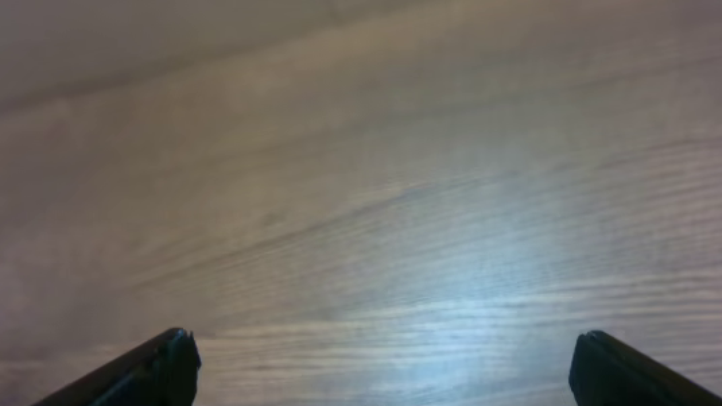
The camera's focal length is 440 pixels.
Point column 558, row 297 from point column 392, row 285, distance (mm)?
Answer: 155
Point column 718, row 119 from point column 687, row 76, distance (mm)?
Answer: 54
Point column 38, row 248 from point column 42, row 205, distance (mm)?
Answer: 63
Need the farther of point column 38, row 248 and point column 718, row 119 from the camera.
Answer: point column 38, row 248
